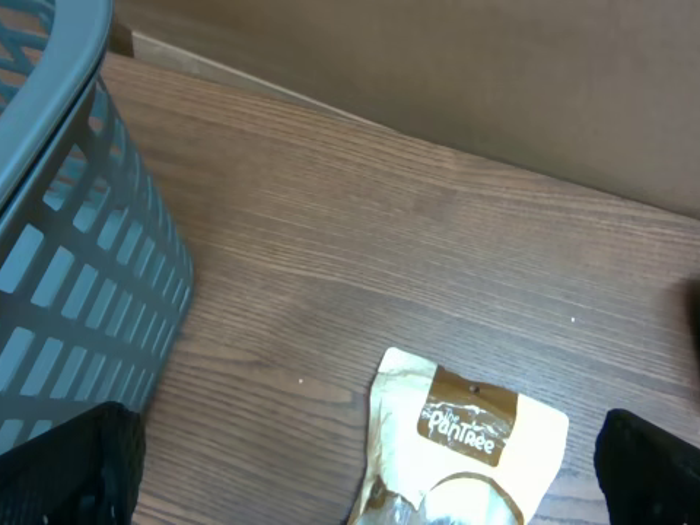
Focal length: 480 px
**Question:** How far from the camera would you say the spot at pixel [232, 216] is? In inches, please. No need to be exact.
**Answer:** Maybe 18 in.

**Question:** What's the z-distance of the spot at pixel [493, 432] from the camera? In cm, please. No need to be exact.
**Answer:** Depth: 36 cm.

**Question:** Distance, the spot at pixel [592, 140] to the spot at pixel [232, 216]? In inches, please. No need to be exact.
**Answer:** It's about 13 in.

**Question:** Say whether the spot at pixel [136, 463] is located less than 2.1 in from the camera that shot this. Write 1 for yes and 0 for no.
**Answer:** 0

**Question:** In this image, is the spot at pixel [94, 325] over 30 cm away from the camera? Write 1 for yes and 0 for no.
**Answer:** 0

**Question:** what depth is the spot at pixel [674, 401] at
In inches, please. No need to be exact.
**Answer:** Looks like 15 in.

